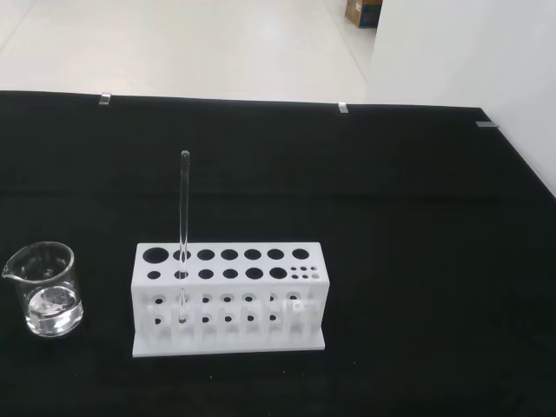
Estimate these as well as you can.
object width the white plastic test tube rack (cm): 13
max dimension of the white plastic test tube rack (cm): 22
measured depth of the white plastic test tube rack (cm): 65
